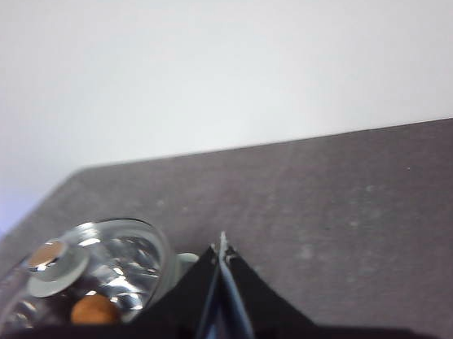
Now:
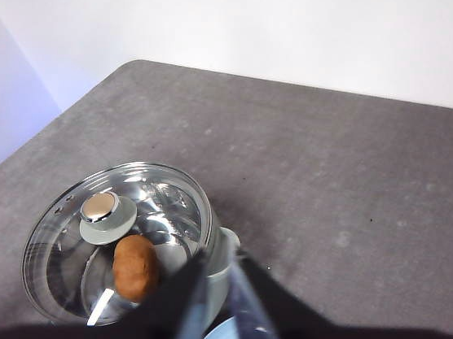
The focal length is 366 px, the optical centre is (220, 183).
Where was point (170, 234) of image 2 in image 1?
[132, 294]
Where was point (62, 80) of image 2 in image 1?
[13, 210]
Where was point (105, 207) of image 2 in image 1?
[52, 254]
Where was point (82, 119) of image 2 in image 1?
[33, 227]
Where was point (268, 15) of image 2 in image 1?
[192, 94]
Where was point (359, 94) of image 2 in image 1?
[288, 140]
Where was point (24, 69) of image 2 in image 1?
out of view
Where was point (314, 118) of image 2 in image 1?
[254, 167]
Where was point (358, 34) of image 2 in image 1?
[269, 89]
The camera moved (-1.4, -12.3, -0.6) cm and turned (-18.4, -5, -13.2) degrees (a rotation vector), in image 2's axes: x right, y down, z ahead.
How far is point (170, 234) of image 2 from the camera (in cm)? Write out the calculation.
Same point in image 1: (132, 294)
Lens distortion: small
Without the rotation = (132, 294) rotated by (18.4, 5, 13.2) degrees = (159, 155)
Shift in y = 155 - 234 = -79 px
Pixels from centre = 155 - 183 = -28 px
Depth = (focal length · move down - pixels from centre · move ahead) / shift = (366 · (-12.3) - (-28) · (-0.6)) / (-79) = (-4501.8 - 16.8) / (-79) = -4518.6 / (-79) = 57.2 cm
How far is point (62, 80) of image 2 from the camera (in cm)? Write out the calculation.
Same point in image 1: (13, 210)
Lens distortion: small
Without the rotation = (13, 210) rotated by (18.4, 5, 13.2) degrees = (57, 47)
Shift in y = 47 - 80 = -33 px
Pixels from centre = 47 - 183 = -136 px
Depth = (focal length · move down - pixels from centre · move ahead) / shift = (366 · (-12.3) - (-136) · (-0.6)) / (-33) = (-4501.8 - 81.6) / (-33) = -4583.4 / (-33) = 138.9 cm
